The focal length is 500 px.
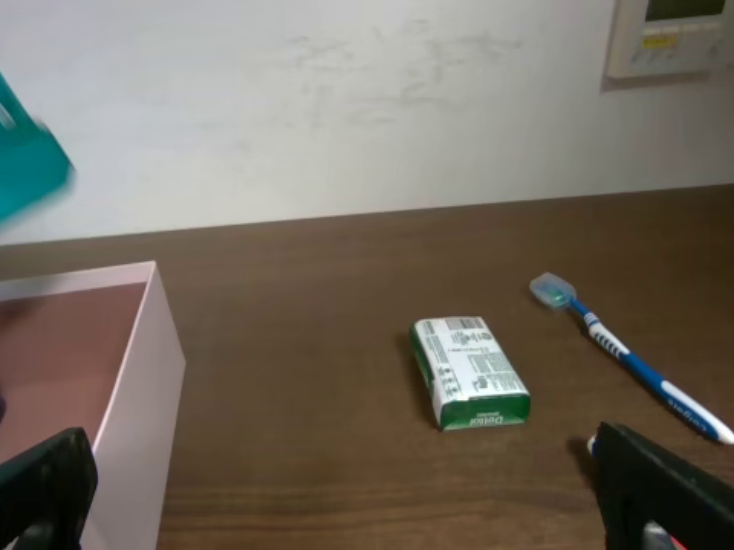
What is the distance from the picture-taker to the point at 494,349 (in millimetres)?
346

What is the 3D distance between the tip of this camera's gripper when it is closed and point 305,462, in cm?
22.3

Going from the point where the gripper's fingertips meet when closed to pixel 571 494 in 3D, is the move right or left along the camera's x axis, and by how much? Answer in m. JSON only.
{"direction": "right", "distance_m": 0.118}

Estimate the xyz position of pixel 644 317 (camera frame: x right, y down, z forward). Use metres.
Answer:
(0.226, 0.034, 0.421)

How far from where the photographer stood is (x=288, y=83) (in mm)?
549

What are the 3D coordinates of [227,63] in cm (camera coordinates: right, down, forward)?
(-15.4, -23.2, 53.1)

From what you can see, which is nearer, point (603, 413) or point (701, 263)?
point (603, 413)

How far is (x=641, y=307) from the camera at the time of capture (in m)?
0.432

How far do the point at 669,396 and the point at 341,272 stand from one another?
0.291 metres

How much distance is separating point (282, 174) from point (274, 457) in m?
0.380

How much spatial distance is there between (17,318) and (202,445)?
0.528 feet

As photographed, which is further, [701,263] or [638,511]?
[701,263]

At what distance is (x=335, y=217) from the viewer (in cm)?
62.7

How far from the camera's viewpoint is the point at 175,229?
2.017 ft

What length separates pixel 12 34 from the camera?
49.0 centimetres

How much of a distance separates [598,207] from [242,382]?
48.0 centimetres

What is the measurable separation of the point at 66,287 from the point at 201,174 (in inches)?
11.47

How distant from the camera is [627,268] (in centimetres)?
48.9

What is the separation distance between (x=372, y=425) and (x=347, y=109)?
1.247ft

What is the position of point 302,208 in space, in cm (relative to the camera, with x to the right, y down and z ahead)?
(-8.3, -8.4, 62.1)

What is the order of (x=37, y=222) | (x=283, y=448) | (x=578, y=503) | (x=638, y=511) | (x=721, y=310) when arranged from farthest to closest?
(x=37, y=222)
(x=721, y=310)
(x=283, y=448)
(x=578, y=503)
(x=638, y=511)

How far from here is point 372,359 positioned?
38.3 centimetres

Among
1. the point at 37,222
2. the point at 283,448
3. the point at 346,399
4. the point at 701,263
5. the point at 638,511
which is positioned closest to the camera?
the point at 638,511

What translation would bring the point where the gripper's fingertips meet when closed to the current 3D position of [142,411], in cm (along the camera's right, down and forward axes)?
(-11.7, 4.2, 17.2)

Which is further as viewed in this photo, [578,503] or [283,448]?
[283,448]

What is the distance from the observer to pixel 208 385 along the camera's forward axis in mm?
362

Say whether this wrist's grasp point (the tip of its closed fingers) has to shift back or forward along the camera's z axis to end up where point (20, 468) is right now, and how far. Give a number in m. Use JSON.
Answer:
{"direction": "back", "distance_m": 0.023}
